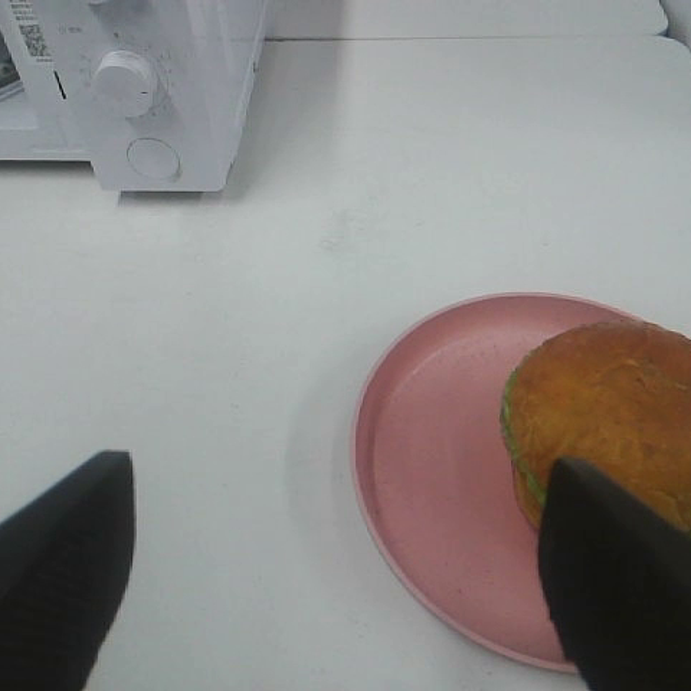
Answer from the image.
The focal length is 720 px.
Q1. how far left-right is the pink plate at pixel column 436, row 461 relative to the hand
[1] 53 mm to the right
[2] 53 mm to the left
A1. 1

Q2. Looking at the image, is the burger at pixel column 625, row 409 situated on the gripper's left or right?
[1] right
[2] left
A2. 1

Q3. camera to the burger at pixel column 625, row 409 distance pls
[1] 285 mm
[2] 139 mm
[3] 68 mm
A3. 1

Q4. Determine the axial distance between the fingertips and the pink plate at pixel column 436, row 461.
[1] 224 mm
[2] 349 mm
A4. 1

